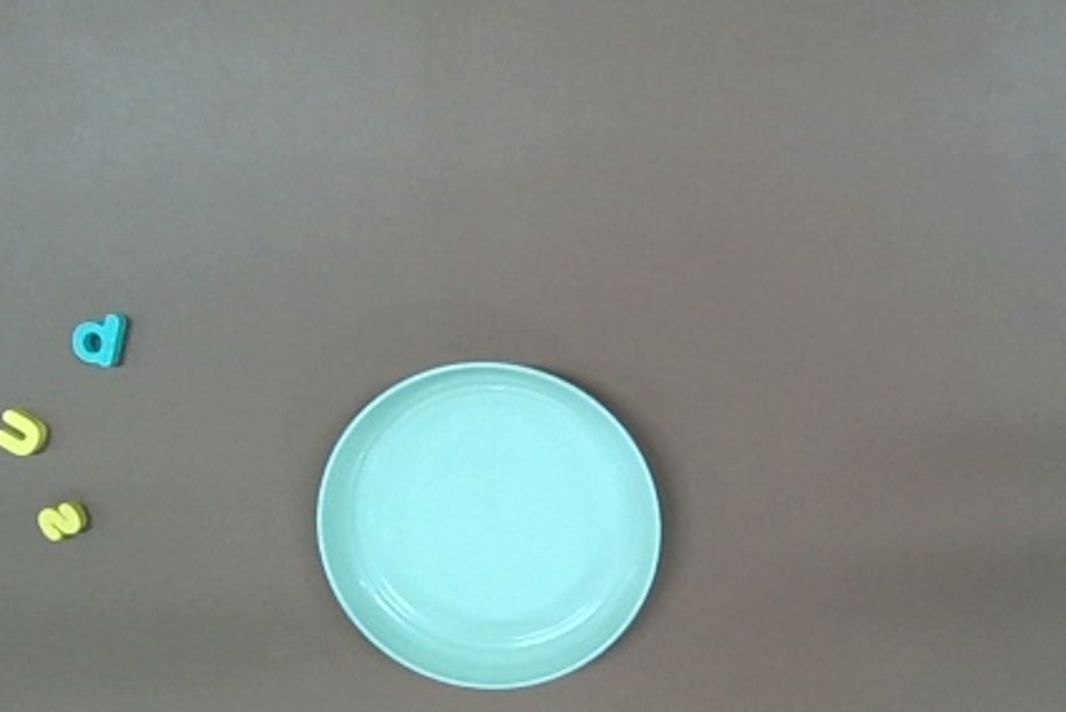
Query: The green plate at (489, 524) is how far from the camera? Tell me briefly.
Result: Its depth is about 58.4 centimeters.
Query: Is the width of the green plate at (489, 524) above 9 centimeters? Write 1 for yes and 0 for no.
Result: 1
